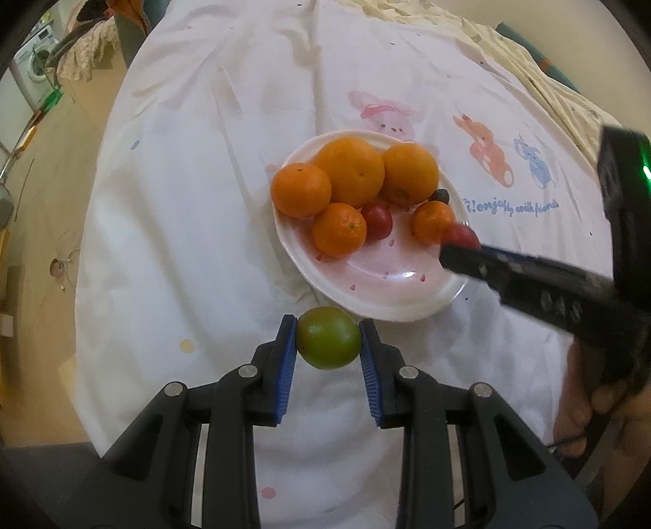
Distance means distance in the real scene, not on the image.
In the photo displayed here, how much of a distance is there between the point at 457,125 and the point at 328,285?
1.064 feet

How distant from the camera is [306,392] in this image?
166 mm

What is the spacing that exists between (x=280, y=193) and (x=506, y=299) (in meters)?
0.150

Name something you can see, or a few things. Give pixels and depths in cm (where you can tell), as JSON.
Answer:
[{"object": "table", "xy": [195, 204], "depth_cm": 17.9}, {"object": "floor", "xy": [41, 195]}, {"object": "white-and-pink plate", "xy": [391, 301], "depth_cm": 19.7}]

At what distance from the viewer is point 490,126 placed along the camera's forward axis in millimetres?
332

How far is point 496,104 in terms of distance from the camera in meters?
0.376

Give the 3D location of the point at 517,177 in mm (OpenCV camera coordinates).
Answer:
(311, -137, 305)

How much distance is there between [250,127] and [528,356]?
0.398m

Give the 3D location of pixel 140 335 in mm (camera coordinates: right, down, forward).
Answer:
(-130, 52, 135)

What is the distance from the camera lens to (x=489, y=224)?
0.253m

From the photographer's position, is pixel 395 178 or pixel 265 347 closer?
pixel 265 347

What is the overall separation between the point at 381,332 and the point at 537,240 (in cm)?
29.1

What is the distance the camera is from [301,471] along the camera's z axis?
5.36 inches

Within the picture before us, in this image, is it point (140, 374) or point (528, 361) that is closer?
point (140, 374)

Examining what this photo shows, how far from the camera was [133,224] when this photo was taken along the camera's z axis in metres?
0.156

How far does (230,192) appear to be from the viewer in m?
0.196

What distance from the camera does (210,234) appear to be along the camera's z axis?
0.584 ft

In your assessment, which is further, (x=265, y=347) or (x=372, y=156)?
(x=372, y=156)
